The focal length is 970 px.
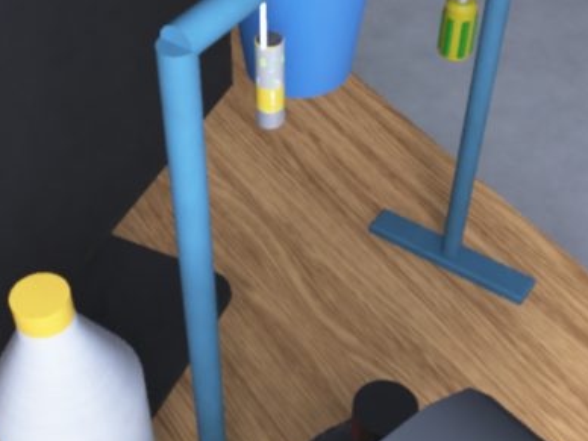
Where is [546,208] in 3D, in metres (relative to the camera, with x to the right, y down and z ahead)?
(0.472, -0.022, 1.836)

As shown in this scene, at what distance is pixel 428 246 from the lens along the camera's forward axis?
36.04 inches

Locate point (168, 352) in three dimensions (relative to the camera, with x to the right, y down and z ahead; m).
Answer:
(-0.107, 0.113, 0.827)

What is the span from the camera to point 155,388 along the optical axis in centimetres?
80.0

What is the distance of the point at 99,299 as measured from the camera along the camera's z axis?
83.4cm

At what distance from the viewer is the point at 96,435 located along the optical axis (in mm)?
507

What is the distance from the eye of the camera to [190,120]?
41.8 cm

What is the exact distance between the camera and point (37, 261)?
700 mm

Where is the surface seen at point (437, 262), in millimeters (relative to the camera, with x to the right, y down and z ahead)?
(133, 40, 910)

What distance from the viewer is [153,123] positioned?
2.643 feet

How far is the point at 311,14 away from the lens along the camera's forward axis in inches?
20.25

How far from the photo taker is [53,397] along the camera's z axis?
19.42 inches
